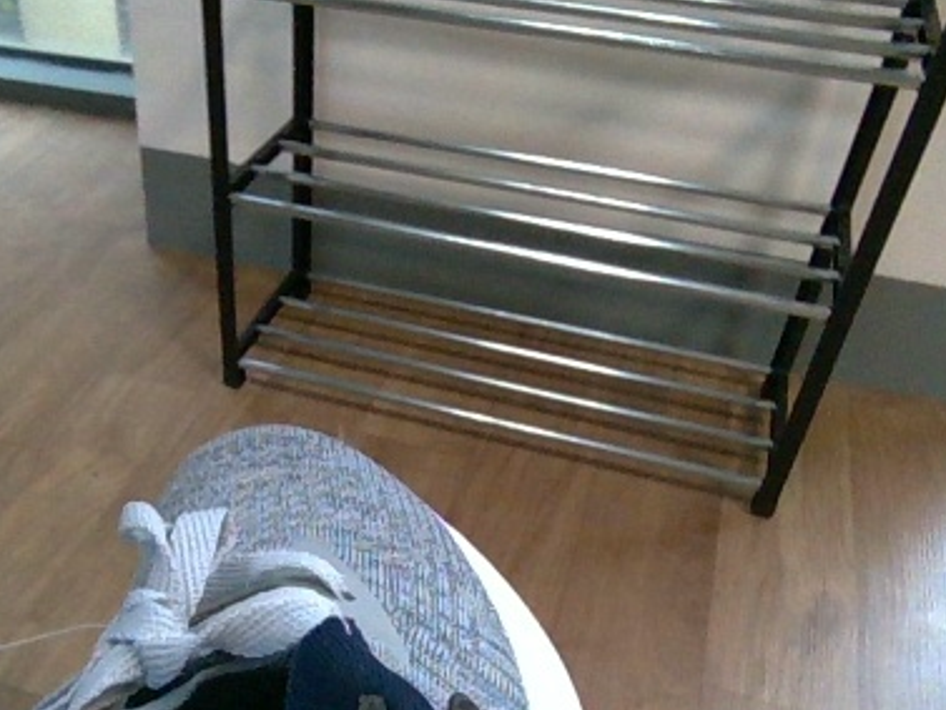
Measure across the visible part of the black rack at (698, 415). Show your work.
Physical size ≈ 54.8 cm
Opposite edges: (214, 203), (902, 203)
Apparent size = 902 - 214 = 688 px
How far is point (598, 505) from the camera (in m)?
0.848
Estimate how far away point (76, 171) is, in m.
1.383
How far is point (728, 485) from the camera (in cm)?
87.2
